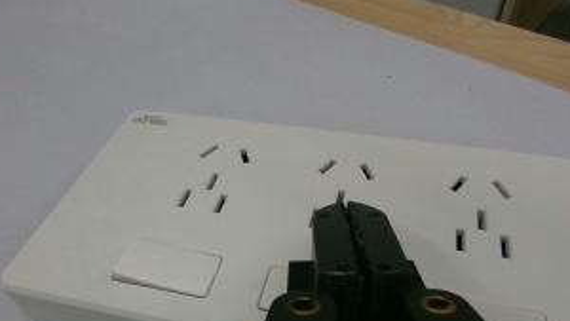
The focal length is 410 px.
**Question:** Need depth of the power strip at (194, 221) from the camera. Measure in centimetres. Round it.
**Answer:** approx. 13 centimetres

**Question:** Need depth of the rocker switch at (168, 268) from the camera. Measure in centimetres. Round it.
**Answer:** approx. 12 centimetres

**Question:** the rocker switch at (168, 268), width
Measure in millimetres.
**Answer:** approx. 13 millimetres

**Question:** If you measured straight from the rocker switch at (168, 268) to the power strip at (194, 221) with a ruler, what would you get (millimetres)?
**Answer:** approx. 18 millimetres

